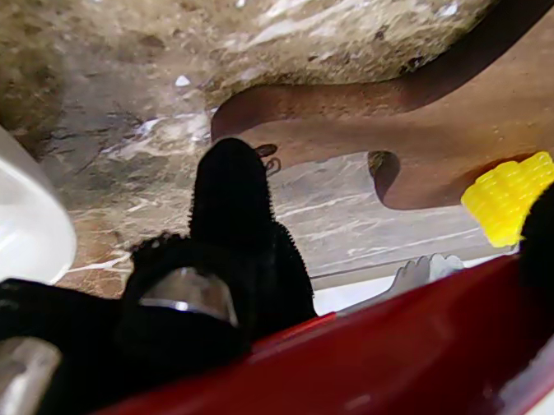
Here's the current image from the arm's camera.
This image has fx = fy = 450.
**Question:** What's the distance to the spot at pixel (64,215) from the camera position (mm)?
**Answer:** 131

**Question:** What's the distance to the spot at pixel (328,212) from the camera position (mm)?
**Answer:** 299

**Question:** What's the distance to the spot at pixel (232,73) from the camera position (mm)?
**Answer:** 151

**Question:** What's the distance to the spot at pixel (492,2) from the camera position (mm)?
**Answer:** 149

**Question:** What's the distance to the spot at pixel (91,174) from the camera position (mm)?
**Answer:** 188

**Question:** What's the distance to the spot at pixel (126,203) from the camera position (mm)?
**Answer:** 220

